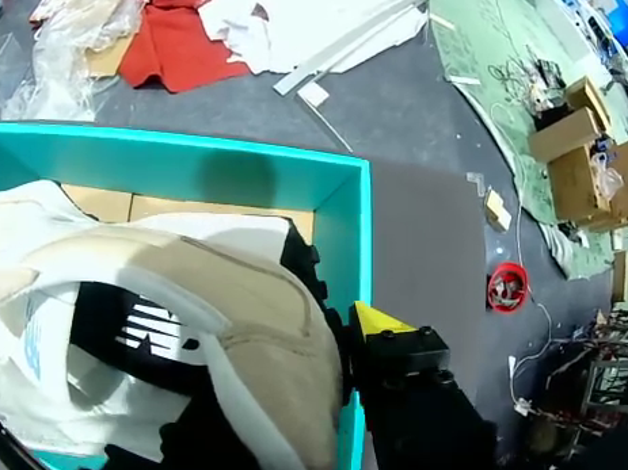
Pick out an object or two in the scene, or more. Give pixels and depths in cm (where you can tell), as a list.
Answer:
- shoe (160, 323)
- shoebox (342, 229): 22.8 cm

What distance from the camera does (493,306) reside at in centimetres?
122.6

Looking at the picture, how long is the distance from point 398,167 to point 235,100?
99.1 centimetres

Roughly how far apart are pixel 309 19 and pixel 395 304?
4.916ft

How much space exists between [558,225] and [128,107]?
9.001 ft

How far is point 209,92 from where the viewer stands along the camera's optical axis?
1091 millimetres

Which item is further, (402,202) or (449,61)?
(449,61)

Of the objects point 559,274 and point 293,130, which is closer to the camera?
point 293,130

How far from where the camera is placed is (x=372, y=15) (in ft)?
4.458

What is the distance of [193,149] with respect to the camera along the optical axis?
17.7 centimetres

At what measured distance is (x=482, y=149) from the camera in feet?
4.765

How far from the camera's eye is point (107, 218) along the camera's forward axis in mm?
263

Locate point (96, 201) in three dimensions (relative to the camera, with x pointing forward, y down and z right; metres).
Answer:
(0.260, -0.030, -0.250)

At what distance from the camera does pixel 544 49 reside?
2.209 meters

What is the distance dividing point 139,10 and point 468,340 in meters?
1.849

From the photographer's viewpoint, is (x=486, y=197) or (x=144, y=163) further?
(x=486, y=197)

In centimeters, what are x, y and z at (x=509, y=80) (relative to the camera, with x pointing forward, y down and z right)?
(170.0, -121.9, 160.7)

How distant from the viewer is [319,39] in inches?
48.44
